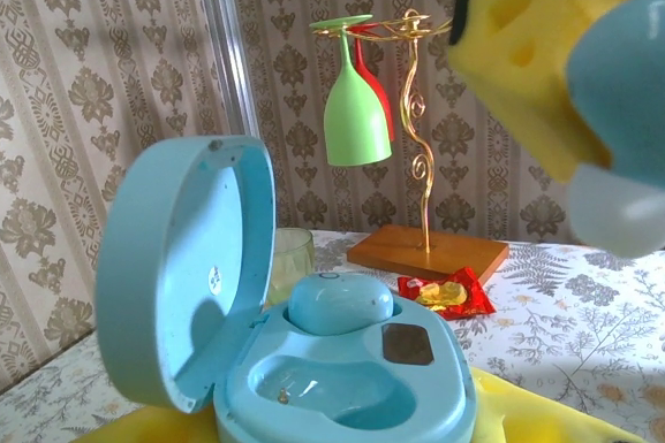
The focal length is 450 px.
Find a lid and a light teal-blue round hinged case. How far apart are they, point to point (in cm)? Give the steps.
Lid: at (188, 242), depth: about 7.3 cm
Light teal-blue round hinged case: at (341, 391), depth: about 7.1 cm
Offset in the image plane: about 3.4 cm
Depth offset = 7.3 - 7.1 = 0.2 cm
Total distance = sqrt(offset in the image plane^2 + depth offset^2) = sqrt(3.4^2 + 0.2^2) = 3.4 cm
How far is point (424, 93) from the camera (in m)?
0.718
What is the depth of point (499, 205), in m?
0.739
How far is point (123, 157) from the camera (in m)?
0.653
